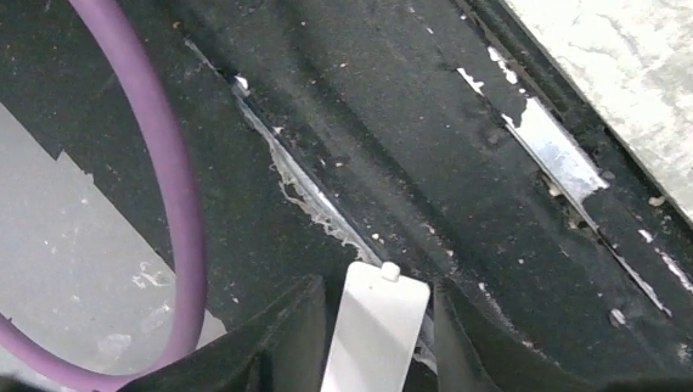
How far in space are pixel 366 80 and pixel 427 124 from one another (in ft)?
0.067

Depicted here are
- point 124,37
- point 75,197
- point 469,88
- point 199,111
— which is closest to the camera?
point 124,37

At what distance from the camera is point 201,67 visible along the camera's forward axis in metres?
0.157

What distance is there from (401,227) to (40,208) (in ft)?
0.404

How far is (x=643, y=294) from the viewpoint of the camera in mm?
133

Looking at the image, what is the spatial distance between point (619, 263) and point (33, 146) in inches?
7.24

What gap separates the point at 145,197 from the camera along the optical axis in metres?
0.171

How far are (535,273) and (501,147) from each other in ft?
0.118

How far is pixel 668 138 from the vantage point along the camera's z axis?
0.126 m

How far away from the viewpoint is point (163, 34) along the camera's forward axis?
0.159 m

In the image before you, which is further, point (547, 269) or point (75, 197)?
point (75, 197)

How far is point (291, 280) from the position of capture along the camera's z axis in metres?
0.160

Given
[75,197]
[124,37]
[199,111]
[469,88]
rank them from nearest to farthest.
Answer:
[124,37] < [469,88] < [199,111] < [75,197]

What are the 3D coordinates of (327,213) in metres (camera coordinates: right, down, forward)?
(-0.005, 0.005, 0.152)

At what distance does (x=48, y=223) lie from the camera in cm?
18.6

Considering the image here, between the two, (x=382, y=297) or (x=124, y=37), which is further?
(x=382, y=297)

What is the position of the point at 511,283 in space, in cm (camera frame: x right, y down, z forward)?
(4.6, 2.4, 14.4)

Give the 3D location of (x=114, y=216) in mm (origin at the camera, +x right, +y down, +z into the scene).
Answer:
(-74, 7, 177)

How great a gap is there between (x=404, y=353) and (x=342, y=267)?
1.20 inches

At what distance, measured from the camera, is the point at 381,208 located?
5.96 inches

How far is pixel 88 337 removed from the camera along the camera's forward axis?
0.191 meters

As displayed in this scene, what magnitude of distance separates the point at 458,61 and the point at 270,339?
0.086 m

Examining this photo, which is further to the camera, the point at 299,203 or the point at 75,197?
the point at 75,197
